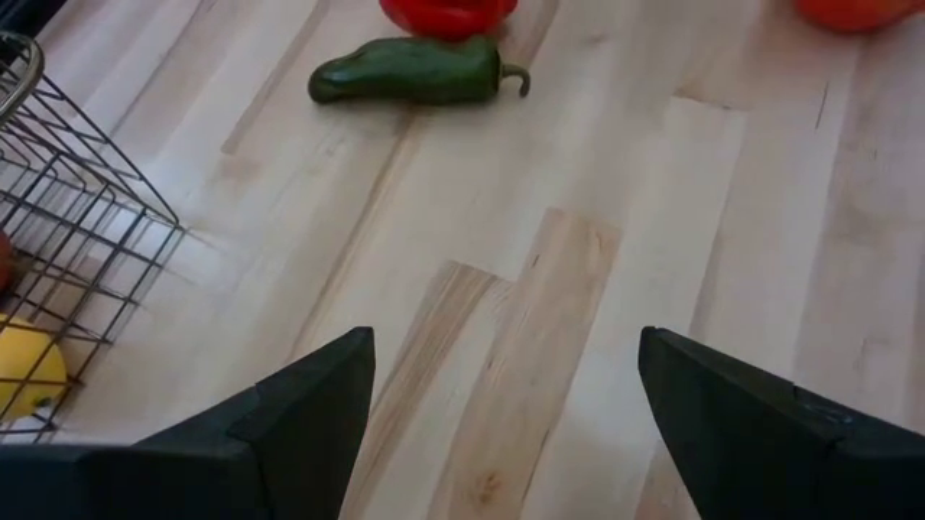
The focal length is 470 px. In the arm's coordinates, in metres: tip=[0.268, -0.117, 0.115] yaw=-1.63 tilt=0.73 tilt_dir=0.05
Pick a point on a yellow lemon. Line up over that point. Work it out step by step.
Yellow lemon: pixel (23, 344)
Going straight down, the gripper lands at: (514, 401)
Gap right in the picture ~ -0.251 m
Gap up in the picture ~ 0.029 m
Picture right, in the arm's axes = (cos(yaw), sin(yaw)) = (cos(-1.63), sin(-1.63)) = (-0.059, -0.998)
Picture up, in the arm's axes = (-sin(yaw), cos(yaw)) = (0.998, -0.059)
Move = gap right * picture right + gap up * picture up = -0.251 * (-0.059, -0.998) + 0.029 * (0.998, -0.059) = (0.044, 0.249) m
Target = tip + move = (0.268, -0.117) + (0.044, 0.249) = (0.312, 0.132) m
Distance to move = sqrt(0.044**2 + 0.249**2) = 0.253 m
Lined up before moving (within 0.02 m)? 0.253 >= 0.02, so no
